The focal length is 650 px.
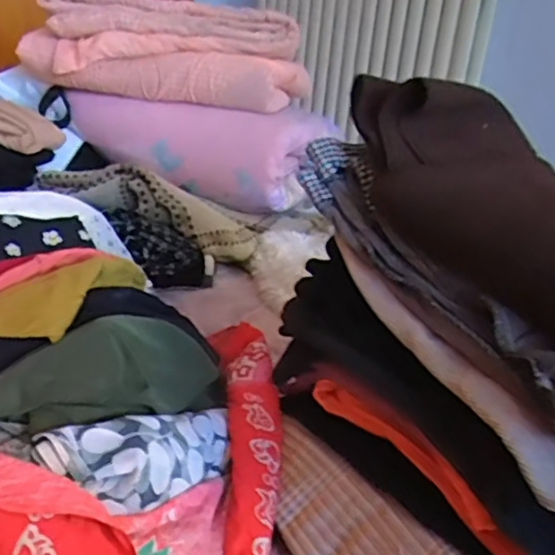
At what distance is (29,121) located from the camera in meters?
1.211

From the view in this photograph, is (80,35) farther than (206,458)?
Yes

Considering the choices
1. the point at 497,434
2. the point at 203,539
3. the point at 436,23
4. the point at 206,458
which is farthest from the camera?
the point at 436,23

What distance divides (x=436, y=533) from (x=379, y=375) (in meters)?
0.133

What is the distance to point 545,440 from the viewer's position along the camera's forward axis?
1.371 feet

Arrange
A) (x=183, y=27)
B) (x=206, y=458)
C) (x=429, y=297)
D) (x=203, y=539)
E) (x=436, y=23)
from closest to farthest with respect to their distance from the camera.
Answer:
(x=429, y=297) < (x=203, y=539) < (x=206, y=458) < (x=183, y=27) < (x=436, y=23)

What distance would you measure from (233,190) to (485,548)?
0.877 meters

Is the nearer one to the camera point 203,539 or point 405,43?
point 203,539

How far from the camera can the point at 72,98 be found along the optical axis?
130.3 centimetres

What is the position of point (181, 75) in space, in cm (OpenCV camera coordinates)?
(-18.5, -38.7, 123.0)

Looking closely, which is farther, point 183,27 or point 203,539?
point 183,27

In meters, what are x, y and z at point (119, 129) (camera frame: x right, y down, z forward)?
(-0.323, -0.303, 1.310)

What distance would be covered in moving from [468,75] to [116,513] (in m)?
1.633

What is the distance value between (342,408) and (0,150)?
84.7 cm

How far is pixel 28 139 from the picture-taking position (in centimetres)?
119.2

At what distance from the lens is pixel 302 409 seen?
26.55 inches

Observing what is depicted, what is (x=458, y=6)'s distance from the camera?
168.7 centimetres

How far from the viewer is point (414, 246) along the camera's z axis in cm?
51.6

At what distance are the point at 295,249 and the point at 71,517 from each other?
70.4cm

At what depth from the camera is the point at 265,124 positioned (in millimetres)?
1196

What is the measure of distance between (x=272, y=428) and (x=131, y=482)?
0.192 m

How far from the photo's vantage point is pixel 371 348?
22.24 inches

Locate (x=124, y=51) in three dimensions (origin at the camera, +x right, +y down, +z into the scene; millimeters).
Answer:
(-294, -436, 1231)
